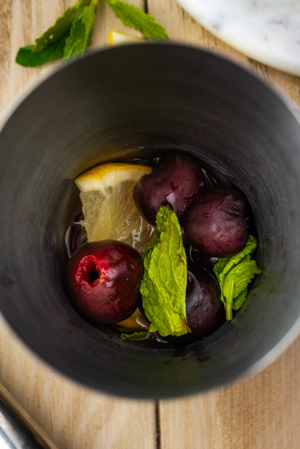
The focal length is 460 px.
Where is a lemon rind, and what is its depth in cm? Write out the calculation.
Location: (110, 176)
Endpoints: (75, 183), (150, 167)
Size in pixels = √((150 − 75)² + (183 − 167)²) = 77 px
Real size ≈ 2.5 cm
Distance = focal length × real size / size in pixels = 460 × 2.5 / 77 = 14.9 cm
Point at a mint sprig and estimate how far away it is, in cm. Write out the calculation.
Location: (166, 278)
Endpoints: (165, 207), (166, 335)
Size in pixels = √((166 − 165)² + (335 − 207)²) = 128 px
Real size ≈ 3.8 cm
Distance = focal length × real size / size in pixels = 460 × 3.8 / 128 = 13.7 cm
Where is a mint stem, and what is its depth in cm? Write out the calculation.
Location: (229, 304)
Endpoints: (227, 320), (232, 281)
Size in pixels = √((232 − 227)² + (320 − 281)²) = 39 px
Real size ≈ 1.2 cm
Distance = focal length × real size / size in pixels = 460 × 1.2 / 39 = 14.2 cm
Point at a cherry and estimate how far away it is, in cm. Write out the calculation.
Location: (104, 280)
Endpoints: (100, 322), (109, 240)
Size in pixels = √((109 − 100)² + (322 − 240)²) = 82 px
Real size ≈ 2.4 cm
Distance = focal length × real size / size in pixels = 460 × 2.4 / 82 = 13.5 cm
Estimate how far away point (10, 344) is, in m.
0.175
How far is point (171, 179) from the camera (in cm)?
14.6
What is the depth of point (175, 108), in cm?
12.7
